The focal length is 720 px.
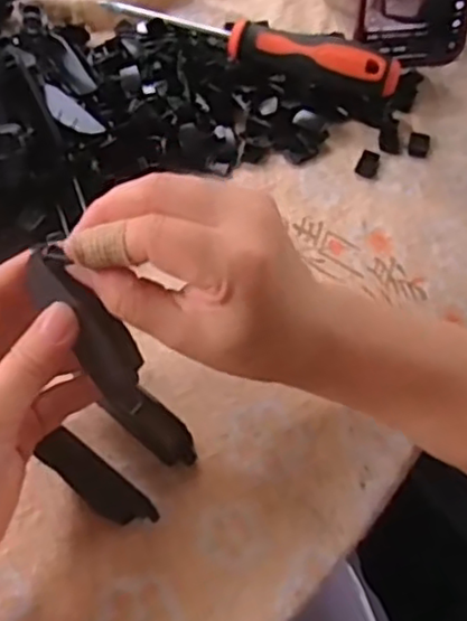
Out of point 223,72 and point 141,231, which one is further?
point 223,72

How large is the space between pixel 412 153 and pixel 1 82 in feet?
0.825

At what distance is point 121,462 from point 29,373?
0.087 metres

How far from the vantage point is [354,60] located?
1.423 feet

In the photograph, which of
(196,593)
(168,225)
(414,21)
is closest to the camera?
(168,225)

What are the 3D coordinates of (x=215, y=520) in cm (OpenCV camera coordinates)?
(-0.9, 9.5, 33.9)

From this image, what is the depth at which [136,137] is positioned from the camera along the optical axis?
0.419 meters

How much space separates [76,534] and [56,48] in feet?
0.960

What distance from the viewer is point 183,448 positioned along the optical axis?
0.349 meters

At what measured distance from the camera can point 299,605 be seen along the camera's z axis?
1.069 feet

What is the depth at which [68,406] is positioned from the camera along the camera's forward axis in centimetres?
32.3

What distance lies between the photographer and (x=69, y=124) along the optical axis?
0.414m

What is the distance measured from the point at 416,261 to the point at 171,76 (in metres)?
0.188

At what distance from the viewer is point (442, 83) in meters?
0.474

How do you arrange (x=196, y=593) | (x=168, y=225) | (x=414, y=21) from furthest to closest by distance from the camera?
(x=414, y=21)
(x=196, y=593)
(x=168, y=225)

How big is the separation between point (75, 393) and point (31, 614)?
94 millimetres

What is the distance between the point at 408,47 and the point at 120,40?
0.190 metres

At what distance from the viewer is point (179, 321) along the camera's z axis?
289 mm

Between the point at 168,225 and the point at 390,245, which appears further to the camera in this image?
the point at 390,245

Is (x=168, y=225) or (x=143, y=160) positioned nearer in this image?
(x=168, y=225)

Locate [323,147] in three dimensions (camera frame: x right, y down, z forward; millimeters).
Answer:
(56, -103, 443)

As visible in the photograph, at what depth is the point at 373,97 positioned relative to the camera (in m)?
0.460

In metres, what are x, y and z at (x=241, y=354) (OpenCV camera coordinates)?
(0.003, 0.017, 0.291)
